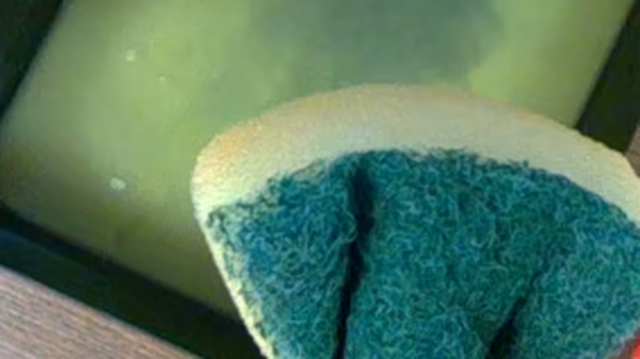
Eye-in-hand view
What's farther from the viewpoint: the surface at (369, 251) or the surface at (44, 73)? The surface at (44, 73).
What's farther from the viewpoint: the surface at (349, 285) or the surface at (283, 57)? The surface at (283, 57).
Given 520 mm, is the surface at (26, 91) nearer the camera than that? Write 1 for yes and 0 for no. 1
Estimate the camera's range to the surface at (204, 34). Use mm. 251 mm.
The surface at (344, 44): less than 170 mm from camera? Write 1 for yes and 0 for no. 0
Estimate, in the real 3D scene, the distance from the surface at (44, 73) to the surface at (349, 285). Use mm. 203 mm.
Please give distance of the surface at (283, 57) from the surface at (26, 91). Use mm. 83 mm.
